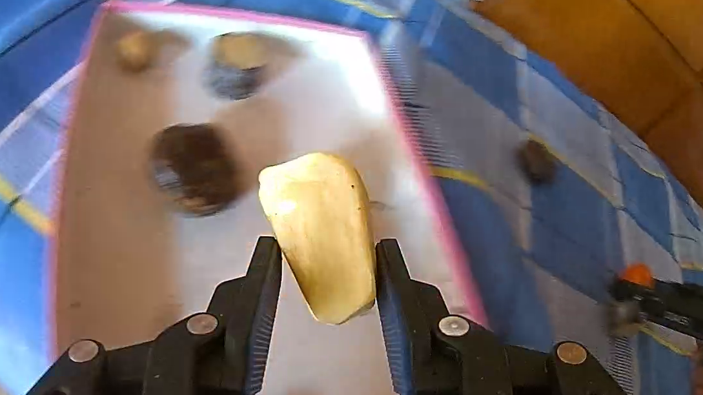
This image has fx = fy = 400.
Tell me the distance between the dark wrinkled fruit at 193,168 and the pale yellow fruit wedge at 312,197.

8 cm

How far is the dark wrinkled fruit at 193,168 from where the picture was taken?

17 cm

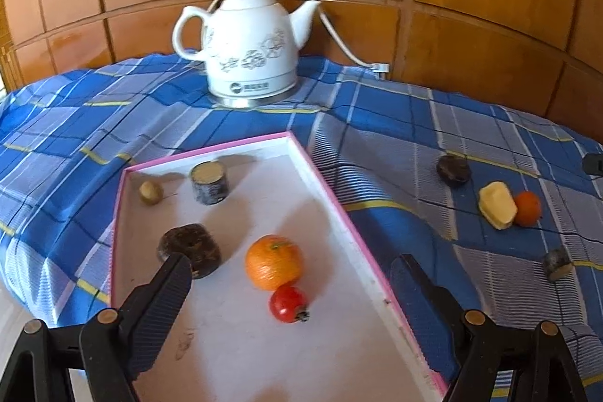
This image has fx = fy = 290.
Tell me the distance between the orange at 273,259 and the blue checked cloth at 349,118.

26 cm

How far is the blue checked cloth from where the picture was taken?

39 cm

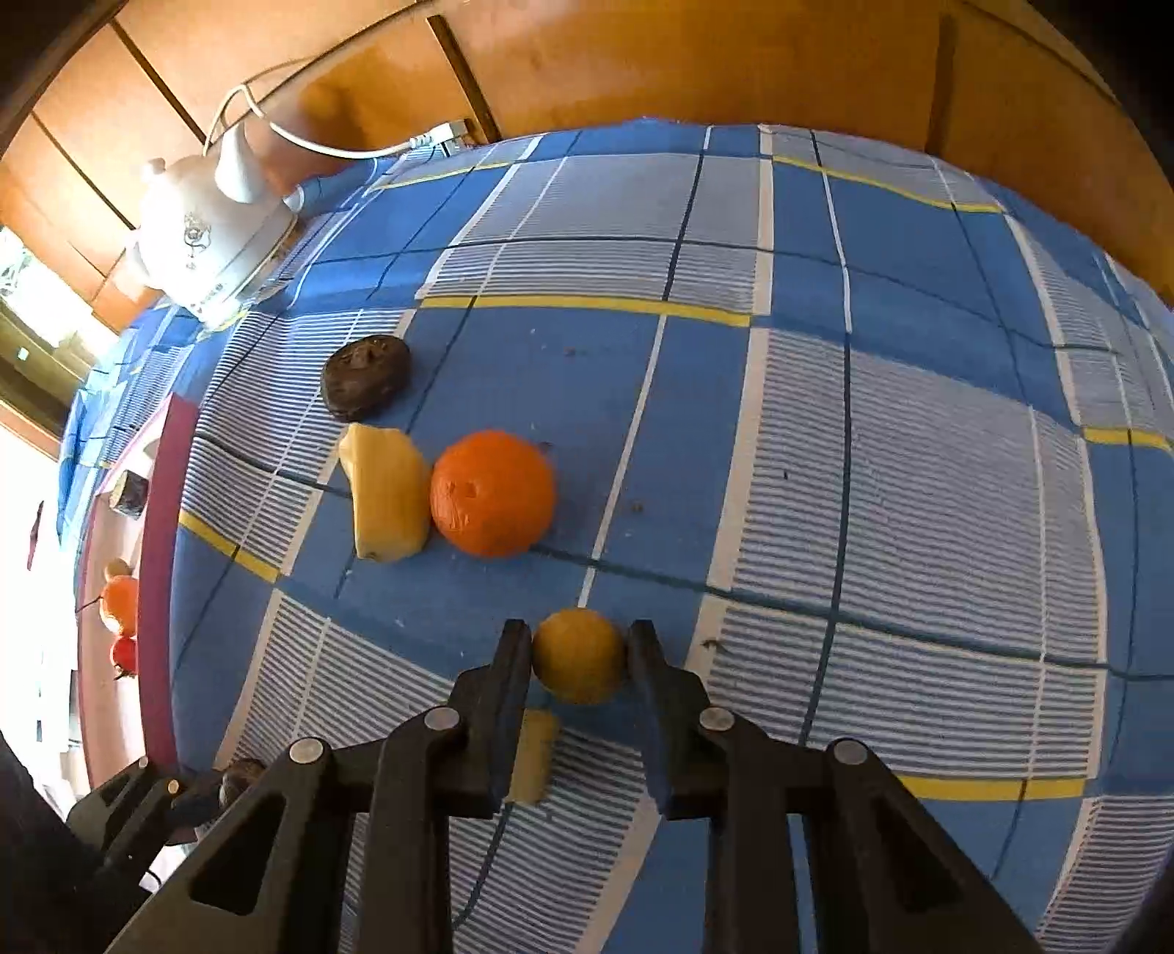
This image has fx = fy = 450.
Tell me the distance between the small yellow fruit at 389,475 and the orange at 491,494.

4 cm

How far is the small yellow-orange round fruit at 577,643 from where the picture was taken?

11 cm

